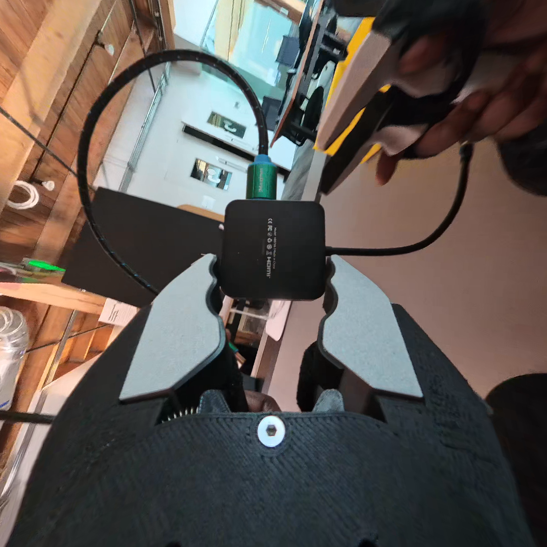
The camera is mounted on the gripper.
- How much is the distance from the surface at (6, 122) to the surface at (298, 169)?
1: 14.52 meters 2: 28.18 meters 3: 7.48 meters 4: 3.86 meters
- 4
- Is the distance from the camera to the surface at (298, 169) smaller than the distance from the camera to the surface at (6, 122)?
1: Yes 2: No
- 2
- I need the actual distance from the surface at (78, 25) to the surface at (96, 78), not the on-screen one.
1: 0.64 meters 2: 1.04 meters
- 2
